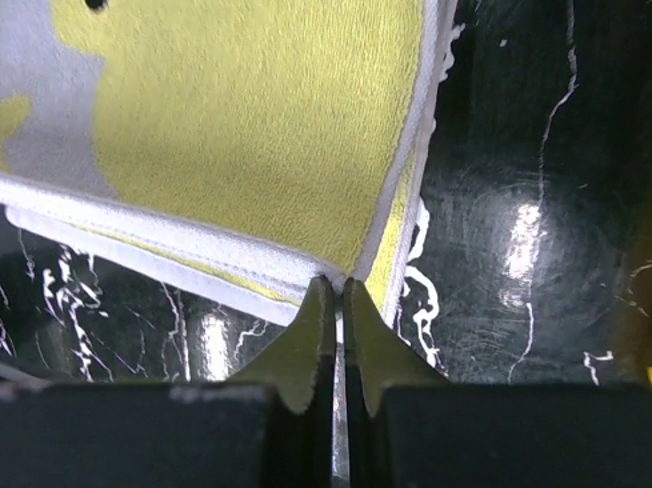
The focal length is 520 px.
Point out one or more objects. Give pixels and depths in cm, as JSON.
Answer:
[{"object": "towel", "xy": [247, 71], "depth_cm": 20.2}]

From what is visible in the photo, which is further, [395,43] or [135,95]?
[135,95]

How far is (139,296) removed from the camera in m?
0.308

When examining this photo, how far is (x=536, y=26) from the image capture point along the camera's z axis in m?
0.173

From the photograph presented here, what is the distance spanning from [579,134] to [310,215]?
101mm

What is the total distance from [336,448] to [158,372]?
264 mm

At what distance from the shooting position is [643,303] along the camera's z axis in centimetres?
19.5

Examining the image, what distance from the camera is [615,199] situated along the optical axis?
18.5 centimetres

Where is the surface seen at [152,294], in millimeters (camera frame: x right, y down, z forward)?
(-99, 28, 303)

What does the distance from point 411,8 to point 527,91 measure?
5.1 centimetres

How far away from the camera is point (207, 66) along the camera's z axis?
208 mm

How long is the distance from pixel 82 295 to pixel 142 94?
161 millimetres

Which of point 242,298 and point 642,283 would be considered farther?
point 242,298

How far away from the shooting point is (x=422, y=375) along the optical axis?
0.269ft

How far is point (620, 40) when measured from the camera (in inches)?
6.48

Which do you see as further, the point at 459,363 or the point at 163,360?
the point at 163,360

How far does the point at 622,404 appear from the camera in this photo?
0.033 metres

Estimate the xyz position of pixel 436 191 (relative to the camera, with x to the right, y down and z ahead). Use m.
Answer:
(0.045, -0.022, 0.211)
